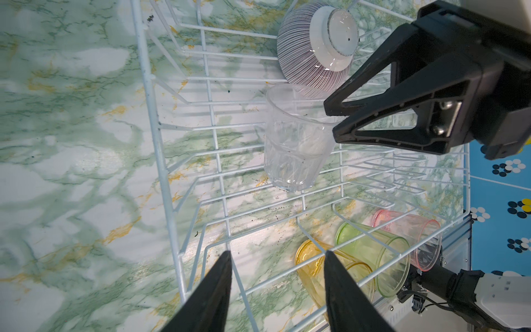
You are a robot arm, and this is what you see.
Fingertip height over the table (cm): 16.4
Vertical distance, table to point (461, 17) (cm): 18.8
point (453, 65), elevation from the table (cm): 19.6
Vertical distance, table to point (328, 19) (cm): 8.4
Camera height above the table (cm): 24.5
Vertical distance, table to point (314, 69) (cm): 6.6
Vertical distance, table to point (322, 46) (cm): 7.7
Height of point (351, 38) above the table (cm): 8.4
